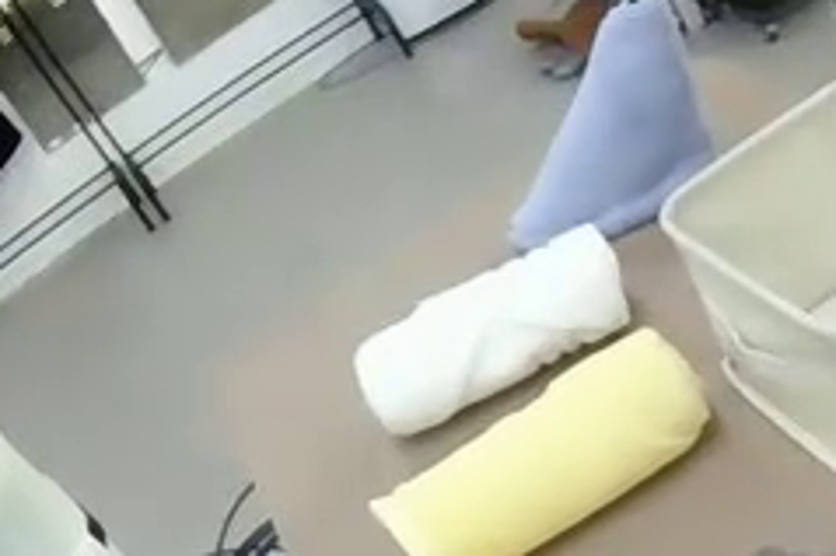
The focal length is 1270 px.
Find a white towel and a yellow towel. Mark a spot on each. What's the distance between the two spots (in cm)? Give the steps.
White towel: at (522, 312), depth ≈ 92.8 cm
Yellow towel: at (617, 417), depth ≈ 79.5 cm
Gap in the image plane ≈ 10.5 cm
Depth gap = 92.8 - 79.5 = 13.3 cm
Straight-line distance = sqrt(gap in the image plane^2 + depth gap^2) = sqrt(10.5^2 + 13.3^2) = 16.9 cm
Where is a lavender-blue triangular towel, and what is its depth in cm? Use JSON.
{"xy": [631, 138], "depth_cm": 100.9}
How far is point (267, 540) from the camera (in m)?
1.133
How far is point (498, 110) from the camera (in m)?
3.484
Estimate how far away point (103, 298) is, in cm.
369.6
